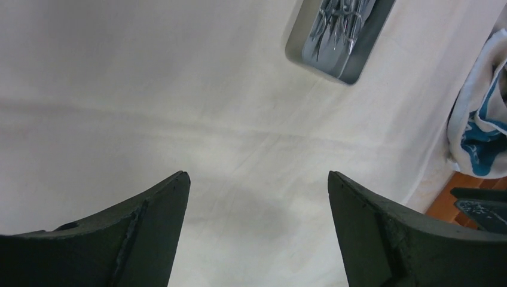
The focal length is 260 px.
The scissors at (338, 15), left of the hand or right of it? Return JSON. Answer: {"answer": "right"}
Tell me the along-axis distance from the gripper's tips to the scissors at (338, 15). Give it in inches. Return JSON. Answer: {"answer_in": 7.4}
